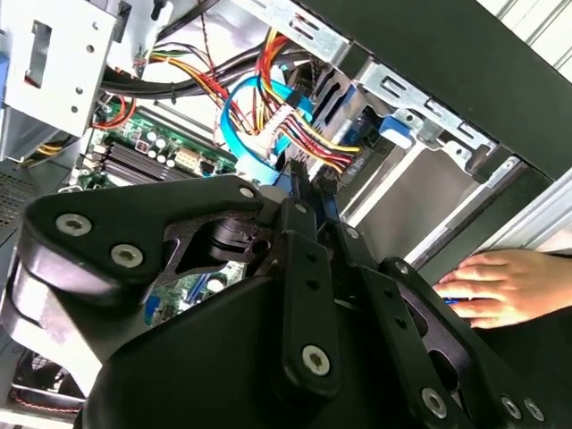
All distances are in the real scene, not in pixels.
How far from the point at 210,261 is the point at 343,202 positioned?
4.72 inches

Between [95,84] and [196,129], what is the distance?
0.178 m

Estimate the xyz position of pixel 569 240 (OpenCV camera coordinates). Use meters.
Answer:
(0.367, 0.036, 0.450)

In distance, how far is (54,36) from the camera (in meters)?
0.146

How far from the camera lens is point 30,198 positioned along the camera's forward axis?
1.005 ft

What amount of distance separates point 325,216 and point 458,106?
0.084 metres

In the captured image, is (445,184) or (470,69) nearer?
(470,69)

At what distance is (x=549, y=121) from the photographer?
0.539 ft

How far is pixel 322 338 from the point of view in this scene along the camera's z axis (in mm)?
69

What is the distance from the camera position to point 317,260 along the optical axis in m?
0.093

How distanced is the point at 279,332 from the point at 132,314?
30 millimetres

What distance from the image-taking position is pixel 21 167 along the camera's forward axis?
0.326 meters

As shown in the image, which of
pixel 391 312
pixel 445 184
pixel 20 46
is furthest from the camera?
pixel 445 184

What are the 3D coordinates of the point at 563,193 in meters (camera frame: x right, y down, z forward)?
(0.320, -0.022, 0.402)

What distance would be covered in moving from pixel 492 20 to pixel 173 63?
0.197 metres

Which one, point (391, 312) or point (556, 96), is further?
point (556, 96)

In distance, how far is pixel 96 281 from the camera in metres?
0.064

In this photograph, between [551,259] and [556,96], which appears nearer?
[556,96]

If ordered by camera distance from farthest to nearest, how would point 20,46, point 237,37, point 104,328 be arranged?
point 237,37 → point 20,46 → point 104,328

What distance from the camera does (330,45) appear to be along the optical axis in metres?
0.147

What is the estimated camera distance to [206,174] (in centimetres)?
34.4

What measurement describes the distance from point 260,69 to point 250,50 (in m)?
0.078

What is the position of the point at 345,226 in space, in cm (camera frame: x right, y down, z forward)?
(2.2, 0.5, 13.1)
